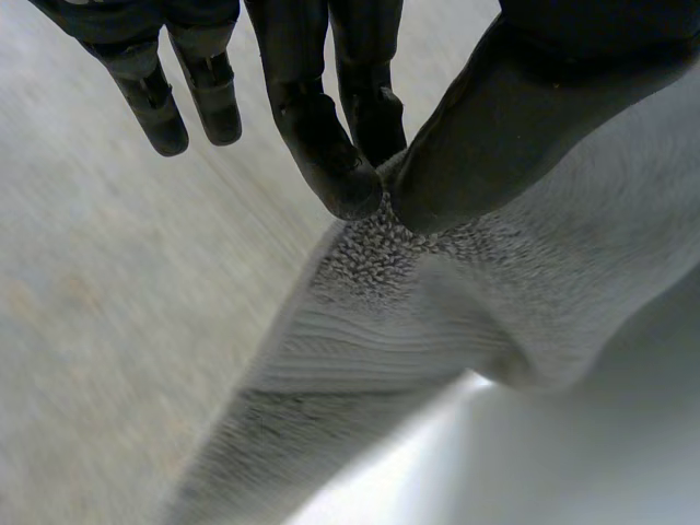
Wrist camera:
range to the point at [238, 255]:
24.4 inches.
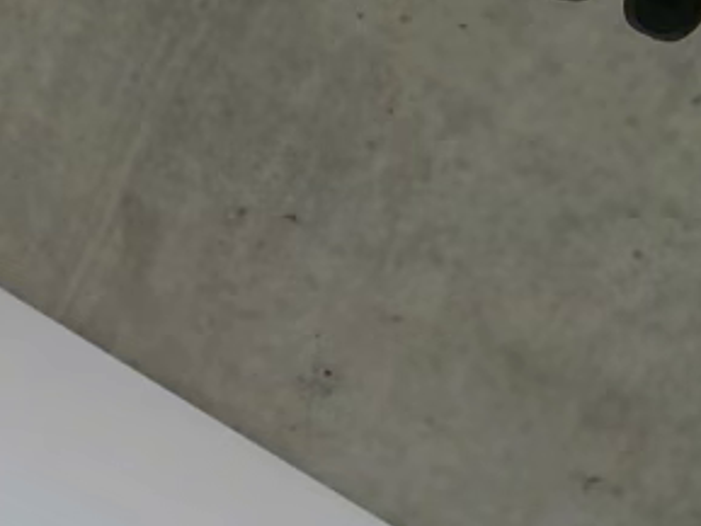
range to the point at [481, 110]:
26.1 inches.
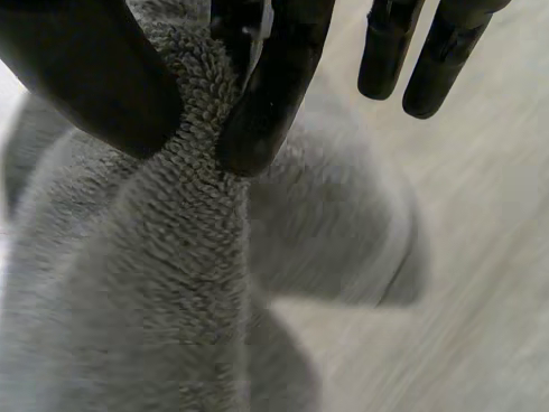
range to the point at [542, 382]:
20.7 inches.
